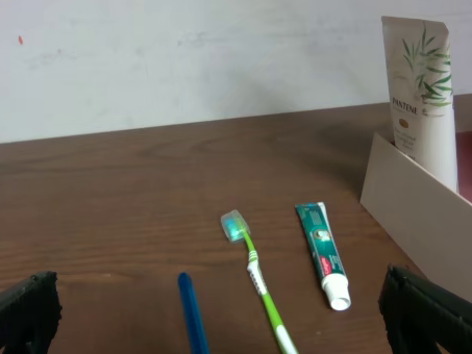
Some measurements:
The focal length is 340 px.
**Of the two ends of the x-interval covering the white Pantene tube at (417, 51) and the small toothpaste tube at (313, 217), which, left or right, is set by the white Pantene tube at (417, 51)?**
Right.

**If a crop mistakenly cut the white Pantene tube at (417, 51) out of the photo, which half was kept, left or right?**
Left.

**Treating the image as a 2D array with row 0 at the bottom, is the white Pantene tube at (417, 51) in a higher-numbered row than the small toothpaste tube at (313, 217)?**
Yes.

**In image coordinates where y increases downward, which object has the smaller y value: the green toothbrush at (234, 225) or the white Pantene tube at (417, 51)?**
The white Pantene tube.

